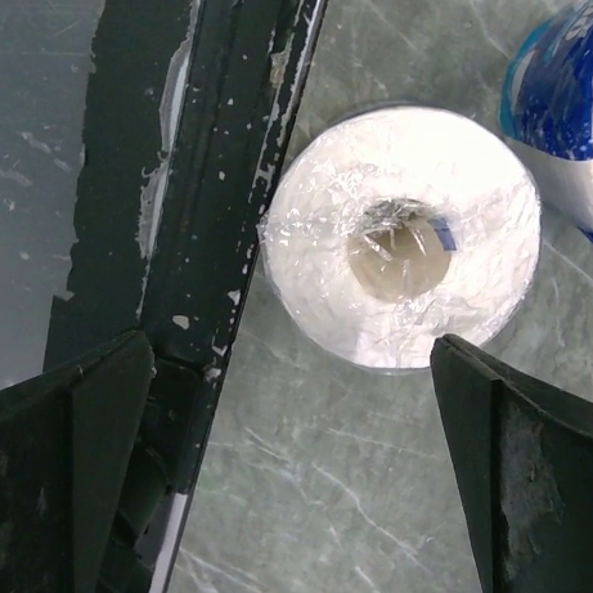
Question: Is the black rail at [210, 169] left or right of the gripper, and by how much? I need it in inches. Leave out the unit. Use signs: + is left.
Answer: 2.2

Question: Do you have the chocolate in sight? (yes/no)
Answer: no

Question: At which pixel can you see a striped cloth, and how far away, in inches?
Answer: not in frame

